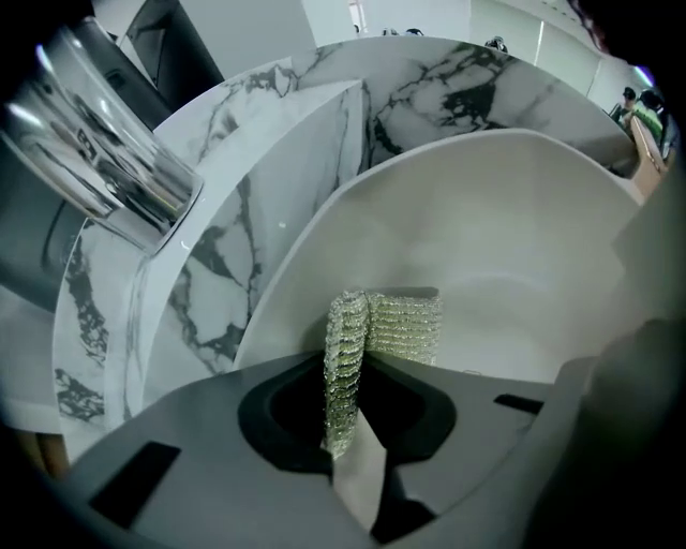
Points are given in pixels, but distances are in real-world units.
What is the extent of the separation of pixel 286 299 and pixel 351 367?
4.9cm

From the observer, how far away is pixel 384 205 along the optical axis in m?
0.082

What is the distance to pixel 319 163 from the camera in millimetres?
91

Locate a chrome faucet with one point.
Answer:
[102,138]

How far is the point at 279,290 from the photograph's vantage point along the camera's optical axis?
0.076m

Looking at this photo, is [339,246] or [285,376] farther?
[339,246]

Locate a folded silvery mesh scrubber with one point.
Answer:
(400, 325)

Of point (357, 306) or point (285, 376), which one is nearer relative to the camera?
point (285, 376)

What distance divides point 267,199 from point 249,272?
1.35 inches

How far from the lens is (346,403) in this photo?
7.7 centimetres

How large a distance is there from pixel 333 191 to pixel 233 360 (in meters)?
0.129

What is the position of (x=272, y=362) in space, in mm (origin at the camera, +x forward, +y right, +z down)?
(75, -36, 48)

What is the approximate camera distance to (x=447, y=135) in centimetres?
12.6

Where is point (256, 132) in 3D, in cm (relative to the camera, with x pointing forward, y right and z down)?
(7.5, -5.2, -8.6)

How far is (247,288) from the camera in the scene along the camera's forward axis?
70 mm

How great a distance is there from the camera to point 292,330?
0.273 ft

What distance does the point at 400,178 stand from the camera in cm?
7.2

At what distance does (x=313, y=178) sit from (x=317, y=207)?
0.019m

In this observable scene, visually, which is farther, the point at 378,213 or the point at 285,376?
the point at 378,213
